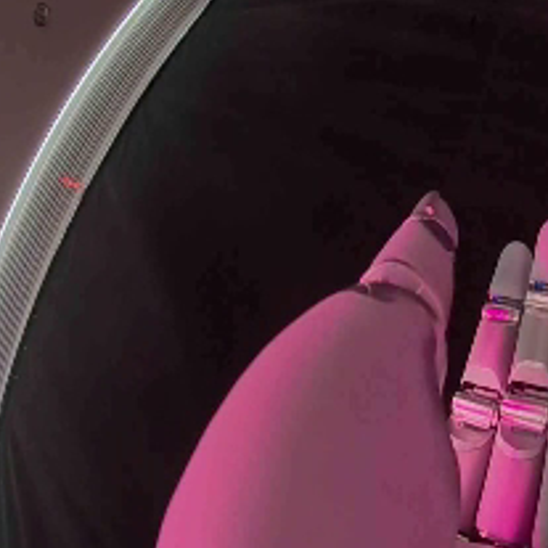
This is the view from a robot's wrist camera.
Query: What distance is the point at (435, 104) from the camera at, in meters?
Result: It's about 0.705 m away.
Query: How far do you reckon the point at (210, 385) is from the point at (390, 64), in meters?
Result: My estimate is 0.718 m.
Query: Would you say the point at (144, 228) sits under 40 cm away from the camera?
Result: Nope
